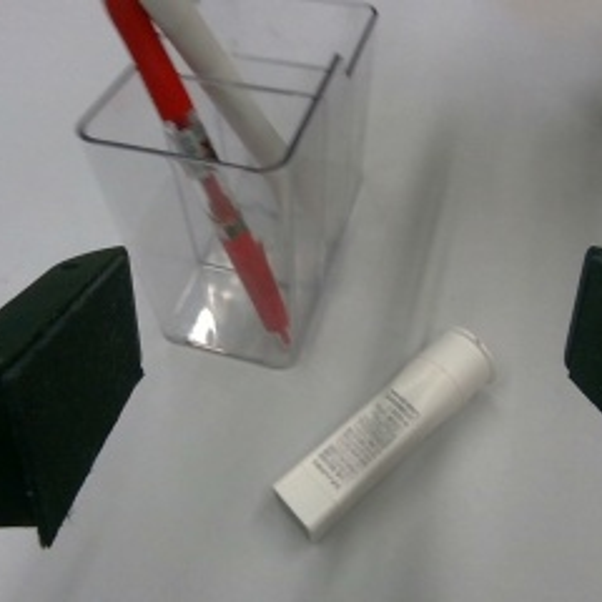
Q: On which side should I place a label so it sits over the white tube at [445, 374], right or left?
A. left B. right
A: B.
Q: If we cropped this photo down to only its right half, would the white tube still be in it?
A. yes B. no
A: A.
